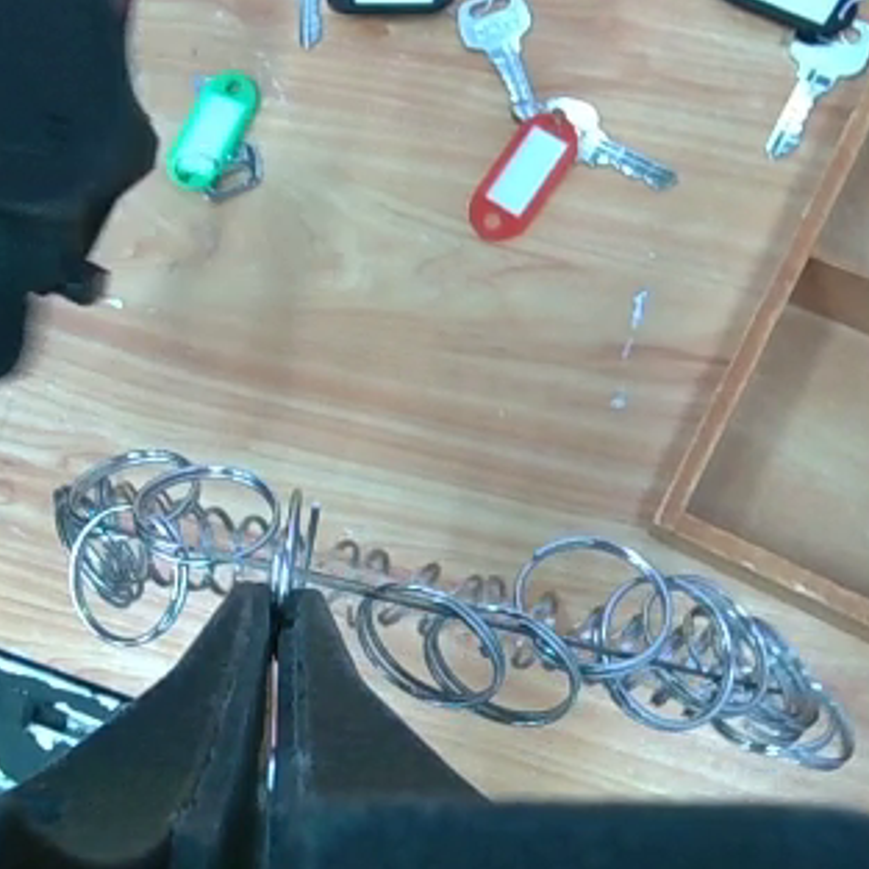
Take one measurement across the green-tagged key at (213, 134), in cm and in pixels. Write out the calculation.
Actual size ≈ 5.0 cm
Opposite edges: (188, 190), (241, 74)
Apparent size = √((241 - 188)² + (190 - 74)²) = 128 px
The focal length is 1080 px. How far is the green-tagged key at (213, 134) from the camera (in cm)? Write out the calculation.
Depth = focal length × actual size / apparent size = 1080 × 5.0 / 128 = 42.2 cm
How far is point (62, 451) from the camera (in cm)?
40.9
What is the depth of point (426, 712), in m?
0.36
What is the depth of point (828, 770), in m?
0.33
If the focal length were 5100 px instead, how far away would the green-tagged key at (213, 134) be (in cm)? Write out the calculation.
Depth = focal length × actual size / apparent size = 5100 × 5.0 / 128 = 199.2 cm
